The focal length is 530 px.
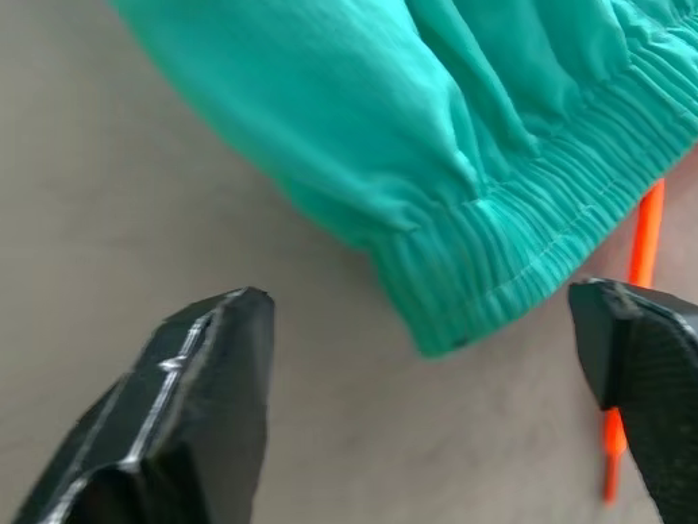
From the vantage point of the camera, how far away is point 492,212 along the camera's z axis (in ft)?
0.33

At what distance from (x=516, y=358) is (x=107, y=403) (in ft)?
0.28

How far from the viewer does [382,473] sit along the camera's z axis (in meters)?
0.12

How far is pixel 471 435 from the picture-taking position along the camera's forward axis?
119 mm

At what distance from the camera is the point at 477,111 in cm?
10.9

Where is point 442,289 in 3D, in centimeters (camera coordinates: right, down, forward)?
(1.8, 0.5, 10.3)

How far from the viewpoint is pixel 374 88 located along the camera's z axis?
0.295ft

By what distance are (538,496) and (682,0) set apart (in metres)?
0.12

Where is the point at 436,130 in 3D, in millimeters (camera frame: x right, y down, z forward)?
(16, -23, 92)

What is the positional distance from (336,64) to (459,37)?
34mm

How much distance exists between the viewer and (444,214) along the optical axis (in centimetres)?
9.8

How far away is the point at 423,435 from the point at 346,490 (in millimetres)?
20

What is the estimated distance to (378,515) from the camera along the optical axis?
11.5 cm

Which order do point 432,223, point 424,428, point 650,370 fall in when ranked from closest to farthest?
point 650,370 < point 432,223 < point 424,428

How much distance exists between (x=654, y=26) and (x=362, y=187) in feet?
0.28

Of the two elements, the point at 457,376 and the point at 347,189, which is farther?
the point at 457,376

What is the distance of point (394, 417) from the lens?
4.63 inches

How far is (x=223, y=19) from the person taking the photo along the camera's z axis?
0.09m

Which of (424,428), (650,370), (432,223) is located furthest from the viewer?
(424,428)

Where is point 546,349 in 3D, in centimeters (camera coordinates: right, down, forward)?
(4.4, 2.0, 11.7)

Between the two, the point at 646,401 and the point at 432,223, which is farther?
the point at 432,223

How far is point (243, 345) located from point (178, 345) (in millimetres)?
10
